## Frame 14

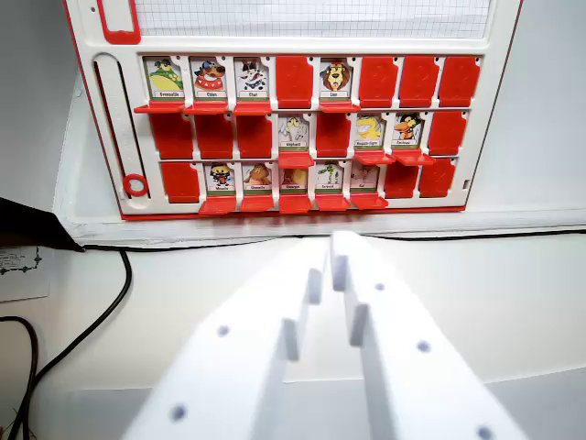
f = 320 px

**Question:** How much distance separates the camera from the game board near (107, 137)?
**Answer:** 0.249 m

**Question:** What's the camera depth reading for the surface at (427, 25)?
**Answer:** 0.231 m

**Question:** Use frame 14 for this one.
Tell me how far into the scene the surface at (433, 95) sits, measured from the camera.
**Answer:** 0.254 m

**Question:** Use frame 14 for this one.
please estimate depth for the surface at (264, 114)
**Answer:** 0.237 m

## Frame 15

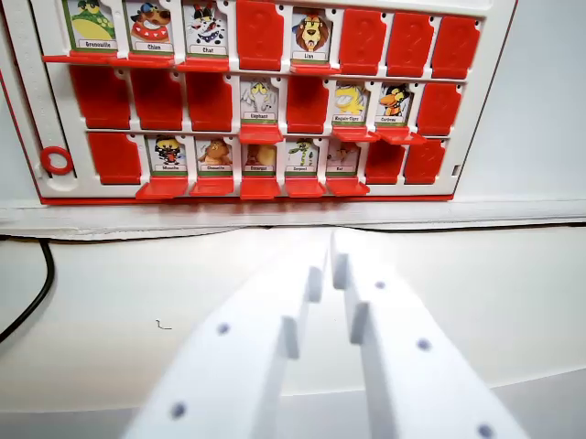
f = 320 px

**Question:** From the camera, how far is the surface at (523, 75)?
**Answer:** 0.241 m

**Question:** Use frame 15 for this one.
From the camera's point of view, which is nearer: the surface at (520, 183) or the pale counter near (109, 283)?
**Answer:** The pale counter near (109, 283)

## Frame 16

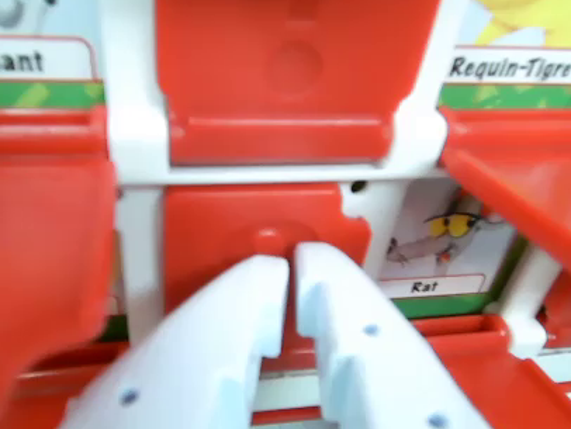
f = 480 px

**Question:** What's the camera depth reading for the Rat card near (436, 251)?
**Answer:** 0.083 m

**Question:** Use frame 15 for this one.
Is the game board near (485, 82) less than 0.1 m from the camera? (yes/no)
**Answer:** No

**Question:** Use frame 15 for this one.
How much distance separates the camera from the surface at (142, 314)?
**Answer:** 0.229 m

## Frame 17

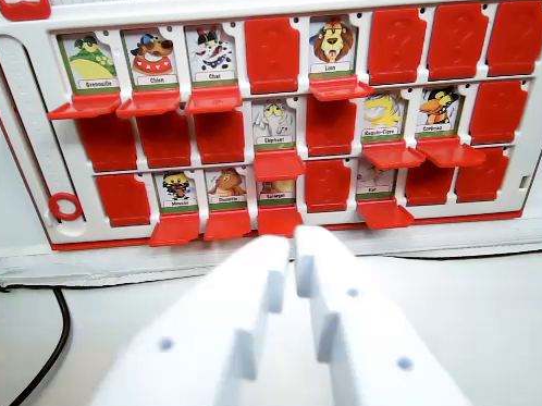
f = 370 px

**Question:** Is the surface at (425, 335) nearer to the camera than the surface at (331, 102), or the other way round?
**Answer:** The surface at (331, 102)

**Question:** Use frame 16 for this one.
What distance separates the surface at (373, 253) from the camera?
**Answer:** 0.073 m

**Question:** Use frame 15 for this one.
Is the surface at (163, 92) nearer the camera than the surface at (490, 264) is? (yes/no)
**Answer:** Yes

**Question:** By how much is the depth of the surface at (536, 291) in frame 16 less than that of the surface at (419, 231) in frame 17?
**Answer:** 0.177 m

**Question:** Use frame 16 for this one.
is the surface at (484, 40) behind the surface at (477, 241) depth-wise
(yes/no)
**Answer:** No

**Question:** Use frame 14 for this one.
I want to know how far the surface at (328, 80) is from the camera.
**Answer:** 0.249 m

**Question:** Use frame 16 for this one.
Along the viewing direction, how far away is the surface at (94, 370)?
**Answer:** 0.071 m

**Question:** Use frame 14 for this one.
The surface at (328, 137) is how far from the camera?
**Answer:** 0.262 m

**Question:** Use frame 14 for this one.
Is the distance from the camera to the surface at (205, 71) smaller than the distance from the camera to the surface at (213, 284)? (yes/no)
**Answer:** Yes

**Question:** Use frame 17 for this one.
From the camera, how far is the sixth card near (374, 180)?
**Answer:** 0.249 m

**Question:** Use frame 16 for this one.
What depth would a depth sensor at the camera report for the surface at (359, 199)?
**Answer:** 0.067 m

